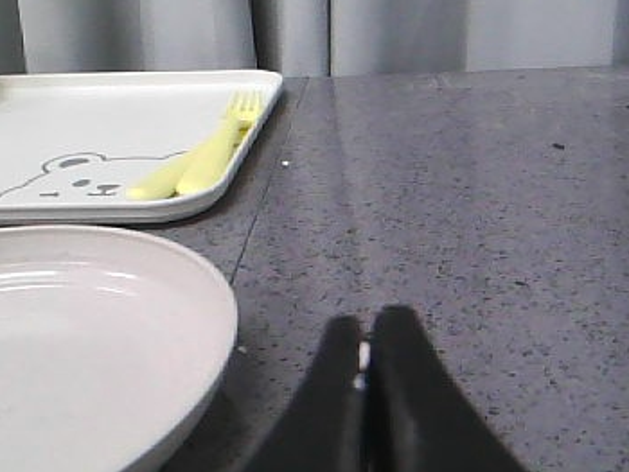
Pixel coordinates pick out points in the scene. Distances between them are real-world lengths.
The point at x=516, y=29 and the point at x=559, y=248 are 35.1 centimeters apart.
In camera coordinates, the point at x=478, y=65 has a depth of 71.9 centimeters.
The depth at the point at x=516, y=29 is 70.0 centimeters.
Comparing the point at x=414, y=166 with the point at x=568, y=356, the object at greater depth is the point at x=414, y=166.
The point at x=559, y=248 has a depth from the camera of 39.9 centimeters.
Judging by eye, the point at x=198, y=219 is 45.7 centimeters from the camera.
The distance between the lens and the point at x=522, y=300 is 36.0 centimeters.
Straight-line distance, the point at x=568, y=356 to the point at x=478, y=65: 44.1 centimeters.
